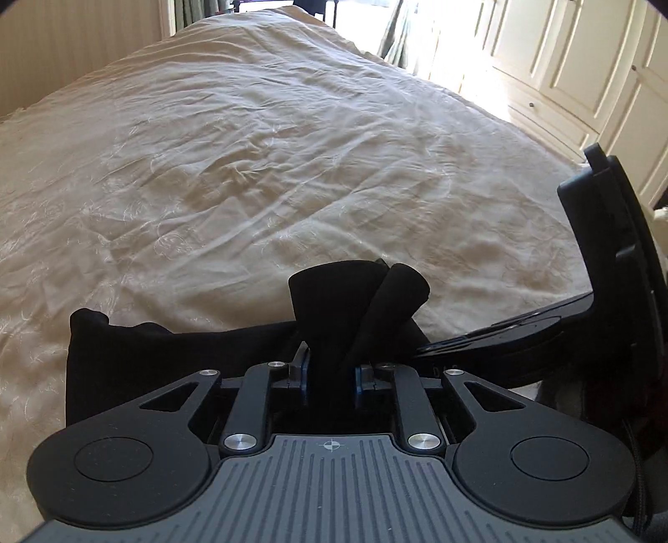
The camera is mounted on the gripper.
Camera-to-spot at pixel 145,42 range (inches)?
48

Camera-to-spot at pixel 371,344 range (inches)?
5

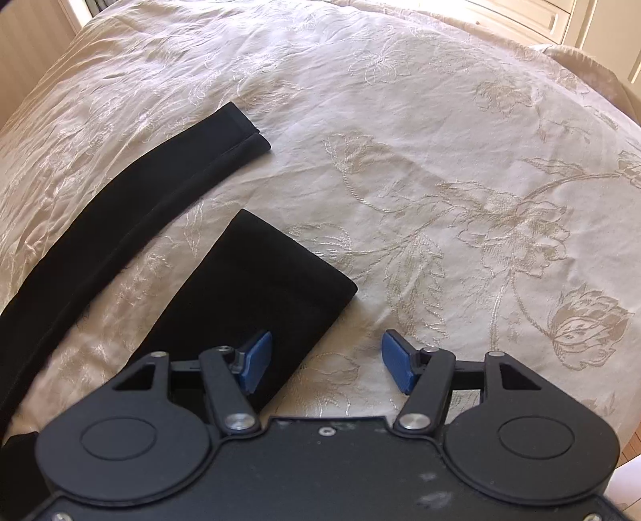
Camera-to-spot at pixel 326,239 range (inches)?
7

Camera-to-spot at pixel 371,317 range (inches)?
6

